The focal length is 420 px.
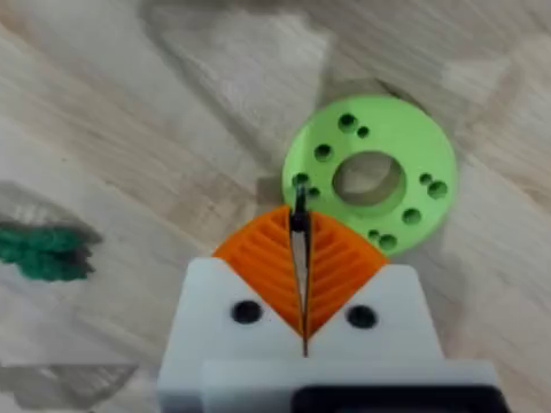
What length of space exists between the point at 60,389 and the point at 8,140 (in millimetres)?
190

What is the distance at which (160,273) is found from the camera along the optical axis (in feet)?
0.891

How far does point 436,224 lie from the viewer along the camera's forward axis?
21.9cm

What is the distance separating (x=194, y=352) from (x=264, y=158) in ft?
0.426

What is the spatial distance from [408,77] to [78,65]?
171mm

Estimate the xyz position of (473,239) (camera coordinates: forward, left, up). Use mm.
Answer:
(243, -117, -19)

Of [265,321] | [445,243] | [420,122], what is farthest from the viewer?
[445,243]

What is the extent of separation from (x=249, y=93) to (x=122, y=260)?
13.5cm

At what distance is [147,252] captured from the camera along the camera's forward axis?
10.47 inches

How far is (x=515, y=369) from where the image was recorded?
0.911 ft

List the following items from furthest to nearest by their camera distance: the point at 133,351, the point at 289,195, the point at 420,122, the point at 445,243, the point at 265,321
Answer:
the point at 133,351 > the point at 445,243 > the point at 289,195 > the point at 420,122 > the point at 265,321

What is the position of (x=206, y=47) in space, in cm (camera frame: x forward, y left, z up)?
(21.3, 3.5, 8.1)

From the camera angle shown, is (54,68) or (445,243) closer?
(54,68)

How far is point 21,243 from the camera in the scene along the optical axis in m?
0.250

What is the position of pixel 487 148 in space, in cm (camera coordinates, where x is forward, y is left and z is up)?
(22.0, -11.4, 3.1)

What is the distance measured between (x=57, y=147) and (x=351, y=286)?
186 millimetres

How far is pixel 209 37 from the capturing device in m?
0.211

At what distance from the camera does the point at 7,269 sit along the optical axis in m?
0.281

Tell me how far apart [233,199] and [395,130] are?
0.326ft

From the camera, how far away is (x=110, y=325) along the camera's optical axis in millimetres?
292

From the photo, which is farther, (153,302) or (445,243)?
(153,302)

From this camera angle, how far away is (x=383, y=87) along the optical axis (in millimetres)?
213

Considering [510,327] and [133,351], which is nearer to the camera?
[510,327]
